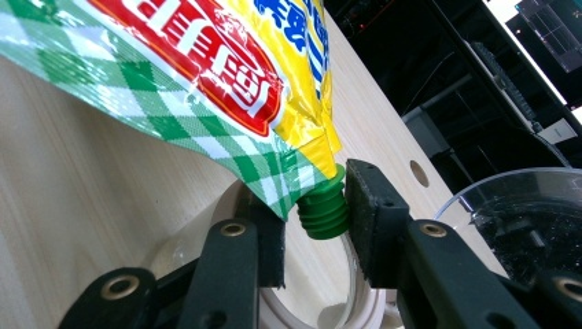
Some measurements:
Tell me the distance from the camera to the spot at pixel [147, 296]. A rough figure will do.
53mm
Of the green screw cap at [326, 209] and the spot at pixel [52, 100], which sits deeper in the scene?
the spot at pixel [52, 100]
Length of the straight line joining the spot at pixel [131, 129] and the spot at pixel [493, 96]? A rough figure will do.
1247mm
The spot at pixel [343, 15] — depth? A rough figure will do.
1847mm
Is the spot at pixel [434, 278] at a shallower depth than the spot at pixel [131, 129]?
yes
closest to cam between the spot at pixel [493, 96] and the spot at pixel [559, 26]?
the spot at pixel [493, 96]
